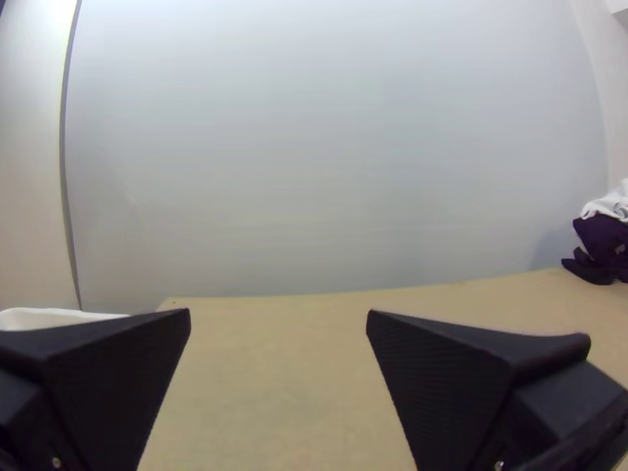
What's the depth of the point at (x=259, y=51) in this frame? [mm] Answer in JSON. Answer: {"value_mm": 590}
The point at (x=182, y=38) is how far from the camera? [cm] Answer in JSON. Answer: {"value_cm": 56.5}
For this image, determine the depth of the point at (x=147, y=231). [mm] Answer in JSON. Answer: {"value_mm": 644}
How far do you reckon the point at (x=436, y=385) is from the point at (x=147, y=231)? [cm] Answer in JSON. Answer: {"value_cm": 72.1}
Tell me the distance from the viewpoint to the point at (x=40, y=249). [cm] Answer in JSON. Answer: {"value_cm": 62.9}
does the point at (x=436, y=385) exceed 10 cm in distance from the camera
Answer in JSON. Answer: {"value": false}
